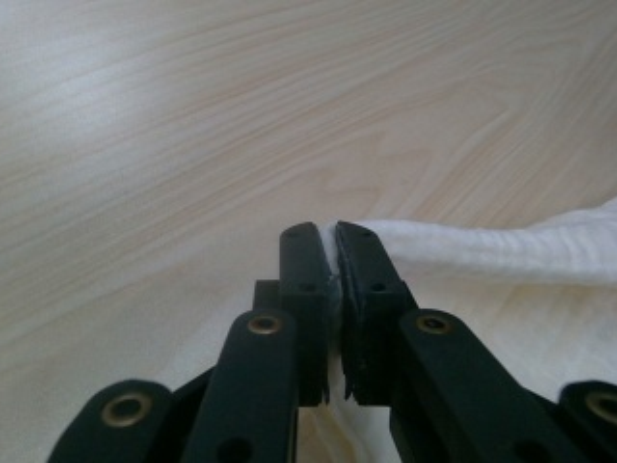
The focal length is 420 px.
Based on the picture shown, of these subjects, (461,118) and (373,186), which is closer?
(373,186)

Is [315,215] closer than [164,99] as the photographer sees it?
Yes

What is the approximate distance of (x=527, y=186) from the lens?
0.663 feet

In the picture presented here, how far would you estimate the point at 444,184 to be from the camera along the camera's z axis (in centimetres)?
19.1

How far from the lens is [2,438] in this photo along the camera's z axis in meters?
0.103

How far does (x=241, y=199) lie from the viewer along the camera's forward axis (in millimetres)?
163

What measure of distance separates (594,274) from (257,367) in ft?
0.468

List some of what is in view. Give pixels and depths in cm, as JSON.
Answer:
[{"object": "cloth", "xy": [552, 247], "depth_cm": 15.5}]

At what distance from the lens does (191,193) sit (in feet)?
0.525

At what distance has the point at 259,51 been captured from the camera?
0.739ft

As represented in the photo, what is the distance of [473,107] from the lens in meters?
0.233

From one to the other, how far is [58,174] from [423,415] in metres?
0.151

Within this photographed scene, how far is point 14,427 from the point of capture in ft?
0.344

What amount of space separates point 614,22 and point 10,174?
42.6 cm

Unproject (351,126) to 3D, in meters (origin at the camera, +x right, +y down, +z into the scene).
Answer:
(0.021, -0.051, 0.203)

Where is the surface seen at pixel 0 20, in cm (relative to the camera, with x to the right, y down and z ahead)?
(-15.4, -10.6, 19.9)

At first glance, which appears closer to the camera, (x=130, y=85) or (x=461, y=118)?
(x=130, y=85)
